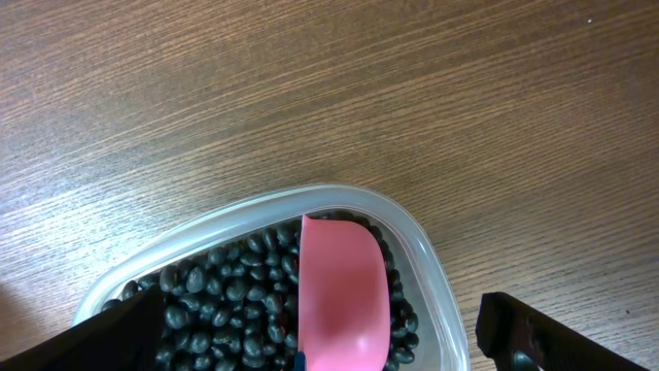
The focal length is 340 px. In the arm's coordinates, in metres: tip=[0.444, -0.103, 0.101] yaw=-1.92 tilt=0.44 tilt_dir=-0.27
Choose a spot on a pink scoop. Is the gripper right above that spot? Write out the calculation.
Pink scoop: at (344, 292)
Where the gripper would land: (329, 273)
Error right in the image ≈ 0.006 m
Error up in the image ≈ -0.007 m
Image right, in the arm's axes = (cos(yaw), sin(yaw)) = (cos(-1.92), sin(-1.92)) = (-0.342, -0.940)
Image up, in the arm's axes = (-sin(yaw), cos(yaw)) = (0.940, -0.342)
Move = error right × image right + error up × image up = 0.006 × (-0.342, -0.940) + (-0.007) × (0.940, -0.342) = (-0.009, -0.003) m
New position = tip + move = (0.444, -0.103) + (-0.009, -0.003) = (0.435, -0.106) m
Distance to move = √((-0.009)² + (-0.003)²) = 0.009 m
Lined up (within 0.02 m)? 0.009 < 0.02, so yes
